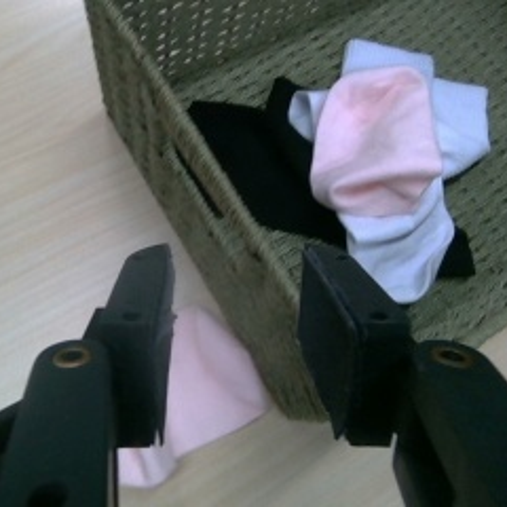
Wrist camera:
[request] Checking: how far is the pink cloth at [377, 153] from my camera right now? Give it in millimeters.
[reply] 275 mm
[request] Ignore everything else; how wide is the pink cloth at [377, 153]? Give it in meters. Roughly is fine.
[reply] 0.07 m
